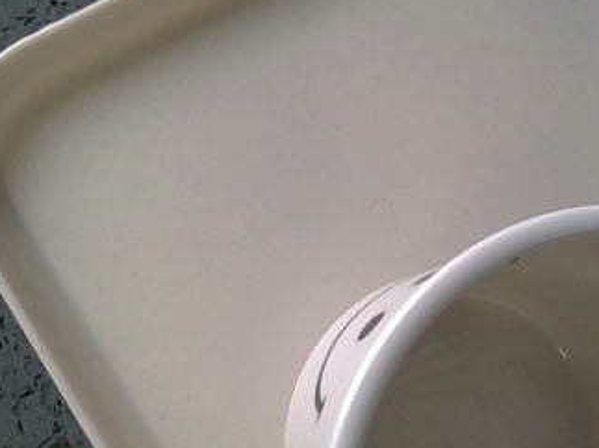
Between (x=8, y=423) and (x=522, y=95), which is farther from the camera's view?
(x=522, y=95)

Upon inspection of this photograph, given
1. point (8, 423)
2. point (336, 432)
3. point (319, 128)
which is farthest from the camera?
point (319, 128)

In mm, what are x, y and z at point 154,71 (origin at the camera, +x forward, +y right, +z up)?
(200, -38, 40)

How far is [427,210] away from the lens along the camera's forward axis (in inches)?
8.01

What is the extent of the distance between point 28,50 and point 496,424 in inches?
6.07

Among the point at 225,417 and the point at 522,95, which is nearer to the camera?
the point at 225,417

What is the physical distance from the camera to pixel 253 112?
0.662 feet

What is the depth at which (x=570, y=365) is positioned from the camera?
0.199m

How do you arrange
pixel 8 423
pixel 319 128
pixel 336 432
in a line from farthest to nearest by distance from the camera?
pixel 319 128 → pixel 8 423 → pixel 336 432

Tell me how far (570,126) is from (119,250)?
0.131 metres

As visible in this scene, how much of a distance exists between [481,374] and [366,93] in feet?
0.274

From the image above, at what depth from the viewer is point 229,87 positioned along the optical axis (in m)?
0.202

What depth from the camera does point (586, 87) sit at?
0.217m

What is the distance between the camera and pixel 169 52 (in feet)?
0.660

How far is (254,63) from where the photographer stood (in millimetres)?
204

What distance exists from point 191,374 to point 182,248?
0.033m

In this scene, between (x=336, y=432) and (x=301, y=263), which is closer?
(x=336, y=432)

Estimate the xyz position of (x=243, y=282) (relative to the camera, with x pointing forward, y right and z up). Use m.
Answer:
(0.193, -0.014, -0.016)

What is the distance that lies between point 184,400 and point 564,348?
104 millimetres

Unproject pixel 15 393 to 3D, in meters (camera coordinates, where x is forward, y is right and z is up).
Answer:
(0.184, -0.071, -0.043)

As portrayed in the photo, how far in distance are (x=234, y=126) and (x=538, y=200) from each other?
0.287ft

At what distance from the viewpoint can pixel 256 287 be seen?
19.3 centimetres

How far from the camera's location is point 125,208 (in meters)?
0.193
